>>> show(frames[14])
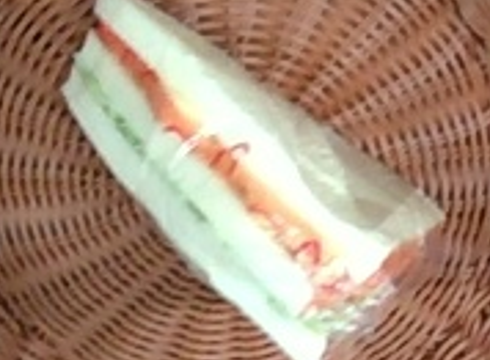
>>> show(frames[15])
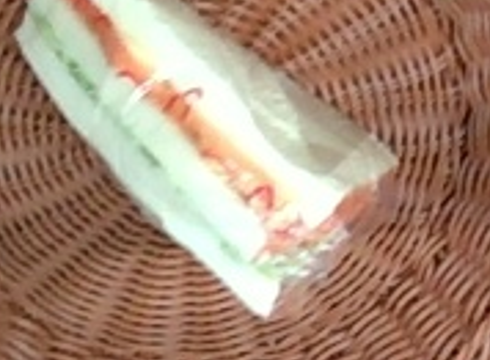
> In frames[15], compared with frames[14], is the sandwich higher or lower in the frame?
higher
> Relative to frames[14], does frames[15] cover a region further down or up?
down
